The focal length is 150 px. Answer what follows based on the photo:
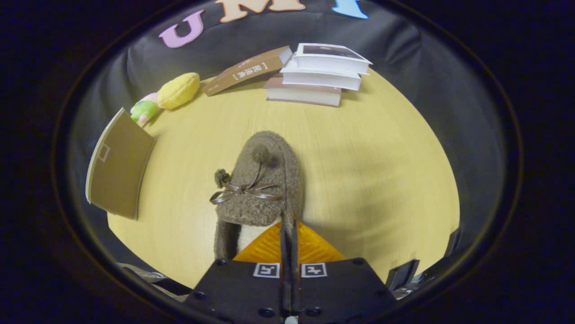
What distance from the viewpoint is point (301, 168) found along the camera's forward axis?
23.2 centimetres

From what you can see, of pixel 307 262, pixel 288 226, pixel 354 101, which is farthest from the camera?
pixel 354 101

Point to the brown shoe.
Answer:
(263, 189)

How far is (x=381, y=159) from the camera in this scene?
228 mm

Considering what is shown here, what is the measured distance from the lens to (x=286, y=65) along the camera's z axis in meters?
0.27

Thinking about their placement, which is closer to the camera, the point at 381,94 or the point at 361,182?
the point at 361,182

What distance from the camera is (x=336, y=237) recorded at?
0.18 meters

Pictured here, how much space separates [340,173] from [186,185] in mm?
282

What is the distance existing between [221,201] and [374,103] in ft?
1.28

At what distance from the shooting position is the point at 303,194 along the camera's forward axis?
0.696ft

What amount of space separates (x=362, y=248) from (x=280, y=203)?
0.483ft

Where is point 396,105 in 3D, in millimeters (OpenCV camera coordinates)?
(283, -194, 287)

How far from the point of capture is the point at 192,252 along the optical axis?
174mm

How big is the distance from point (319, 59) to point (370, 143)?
23.3 cm

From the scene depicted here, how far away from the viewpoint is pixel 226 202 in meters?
0.16

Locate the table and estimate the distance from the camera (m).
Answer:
(368, 171), 0.221 m

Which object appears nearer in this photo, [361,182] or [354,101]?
[361,182]

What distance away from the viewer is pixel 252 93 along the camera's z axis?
33.1cm

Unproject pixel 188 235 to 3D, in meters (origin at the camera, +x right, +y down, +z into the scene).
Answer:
(-0.184, 0.138, 0.189)
